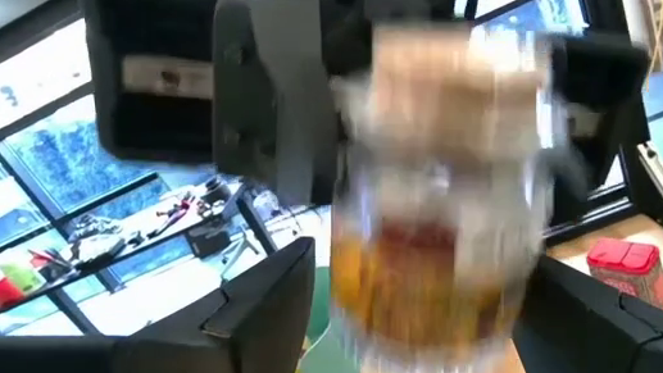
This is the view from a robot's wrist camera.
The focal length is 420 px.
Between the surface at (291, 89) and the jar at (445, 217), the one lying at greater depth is the surface at (291, 89).
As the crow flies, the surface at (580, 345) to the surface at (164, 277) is 3895 millimeters.
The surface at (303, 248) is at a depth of 98 millimeters.
